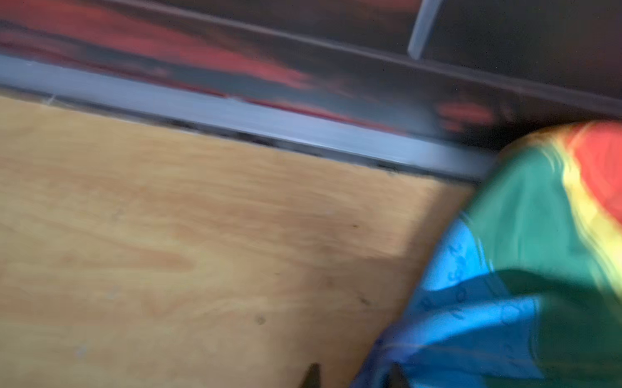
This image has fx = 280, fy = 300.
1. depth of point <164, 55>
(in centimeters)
16.0
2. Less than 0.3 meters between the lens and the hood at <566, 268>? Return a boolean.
True
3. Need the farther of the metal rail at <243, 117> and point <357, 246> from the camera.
metal rail at <243, 117>
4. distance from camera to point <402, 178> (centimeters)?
16.0
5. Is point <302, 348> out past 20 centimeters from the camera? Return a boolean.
False
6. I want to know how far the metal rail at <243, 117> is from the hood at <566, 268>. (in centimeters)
19.2
